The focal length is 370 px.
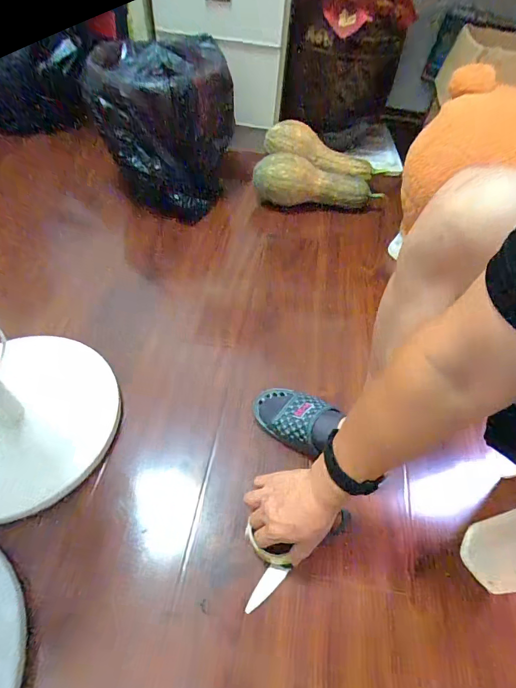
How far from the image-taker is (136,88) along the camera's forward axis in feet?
2.60

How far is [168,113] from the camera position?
2.770 ft

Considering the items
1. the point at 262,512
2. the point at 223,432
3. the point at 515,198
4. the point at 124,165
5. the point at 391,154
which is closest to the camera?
the point at 515,198

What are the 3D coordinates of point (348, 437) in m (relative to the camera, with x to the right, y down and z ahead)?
(0.099, 0.102, 0.407)

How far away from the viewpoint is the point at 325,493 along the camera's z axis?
0.43m

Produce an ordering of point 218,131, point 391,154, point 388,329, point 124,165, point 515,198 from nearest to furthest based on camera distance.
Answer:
point 515,198 < point 388,329 < point 124,165 < point 218,131 < point 391,154

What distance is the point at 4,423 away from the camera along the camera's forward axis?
0.59 meters

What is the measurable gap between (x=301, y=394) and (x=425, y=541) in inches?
11.75

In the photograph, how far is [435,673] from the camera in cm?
48.9

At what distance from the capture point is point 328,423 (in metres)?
0.60

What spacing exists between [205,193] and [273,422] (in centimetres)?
69.5

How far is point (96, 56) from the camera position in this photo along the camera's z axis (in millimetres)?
790

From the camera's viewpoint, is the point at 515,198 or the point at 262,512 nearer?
the point at 515,198

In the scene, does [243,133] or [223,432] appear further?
[243,133]

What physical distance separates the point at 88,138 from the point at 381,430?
90.0cm

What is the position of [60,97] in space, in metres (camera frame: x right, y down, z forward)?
(-0.424, -0.529, 0.803)

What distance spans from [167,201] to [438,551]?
3.215 feet

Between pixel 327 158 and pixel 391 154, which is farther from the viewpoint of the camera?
pixel 391 154

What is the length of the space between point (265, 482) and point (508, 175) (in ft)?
1.41

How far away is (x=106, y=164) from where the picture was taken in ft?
2.99

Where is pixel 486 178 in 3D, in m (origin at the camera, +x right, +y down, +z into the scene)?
(0.188, -0.135, 0.306)

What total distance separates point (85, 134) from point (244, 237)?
0.50 m

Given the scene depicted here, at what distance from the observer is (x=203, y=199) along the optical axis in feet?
3.42
